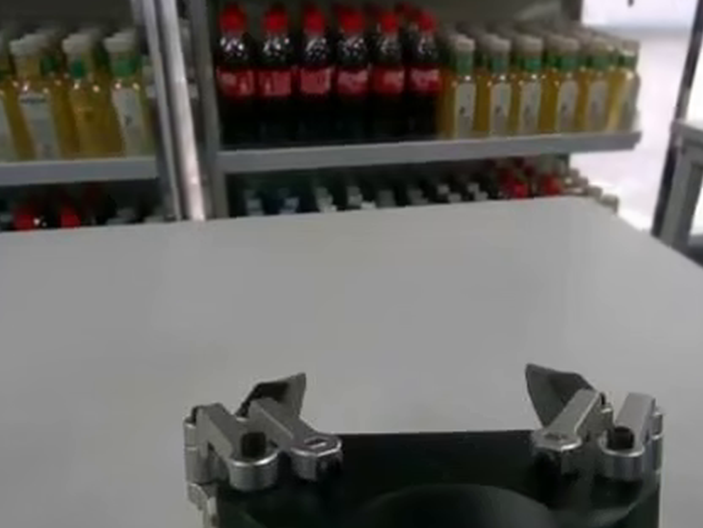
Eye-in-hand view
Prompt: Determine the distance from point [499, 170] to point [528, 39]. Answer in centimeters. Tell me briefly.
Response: roughly 33.0 centimeters

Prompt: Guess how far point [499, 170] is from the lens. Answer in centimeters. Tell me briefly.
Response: About 131.6 centimeters from the camera.

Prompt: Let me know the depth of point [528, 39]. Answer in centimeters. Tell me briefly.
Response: Roughly 107.1 centimeters from the viewpoint.

